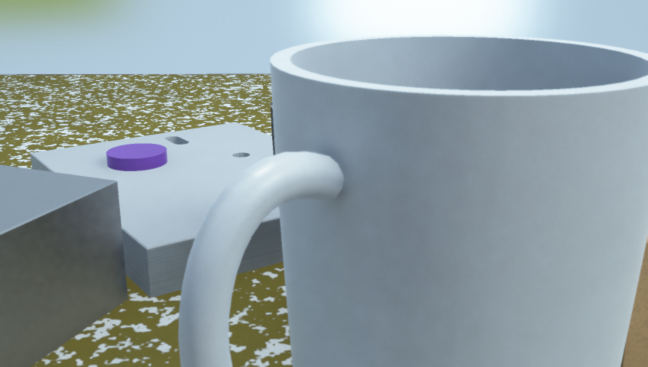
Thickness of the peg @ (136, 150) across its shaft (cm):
3.1
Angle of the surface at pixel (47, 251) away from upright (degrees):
0
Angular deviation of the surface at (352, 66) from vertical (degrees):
2
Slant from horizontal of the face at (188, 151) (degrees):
0
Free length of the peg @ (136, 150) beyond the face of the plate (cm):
0.7
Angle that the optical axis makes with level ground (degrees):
18
